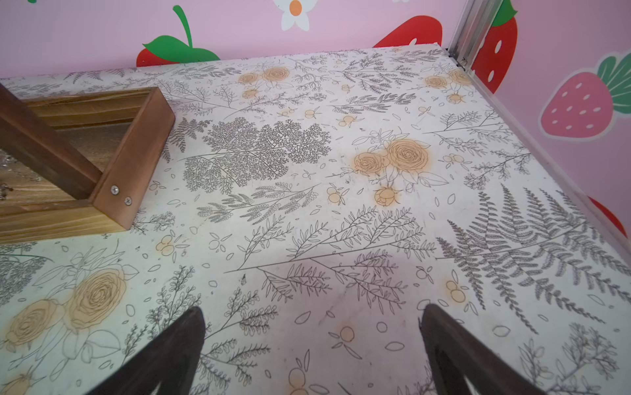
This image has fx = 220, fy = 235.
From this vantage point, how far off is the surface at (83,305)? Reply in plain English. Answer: 15.7 centimeters.
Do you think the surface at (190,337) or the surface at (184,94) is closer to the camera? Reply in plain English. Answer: That would be the surface at (190,337).
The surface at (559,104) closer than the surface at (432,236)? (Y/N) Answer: N
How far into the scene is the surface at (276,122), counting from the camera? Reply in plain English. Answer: The depth is 26.3 centimeters.
